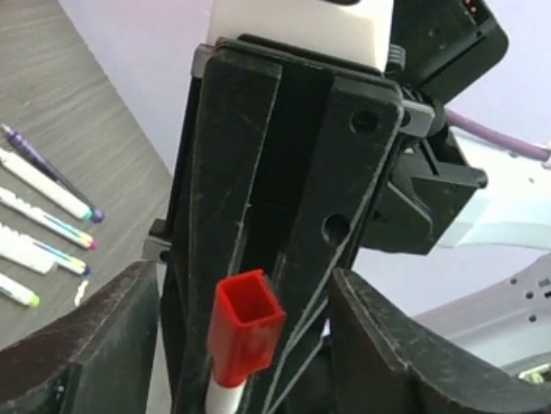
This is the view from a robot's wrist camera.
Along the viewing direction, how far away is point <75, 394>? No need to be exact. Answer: Roughly 7 cm
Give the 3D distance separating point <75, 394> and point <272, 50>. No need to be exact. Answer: Roughly 14 cm
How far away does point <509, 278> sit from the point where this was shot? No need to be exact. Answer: Roughly 49 cm
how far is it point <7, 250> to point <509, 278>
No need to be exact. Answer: Roughly 38 cm
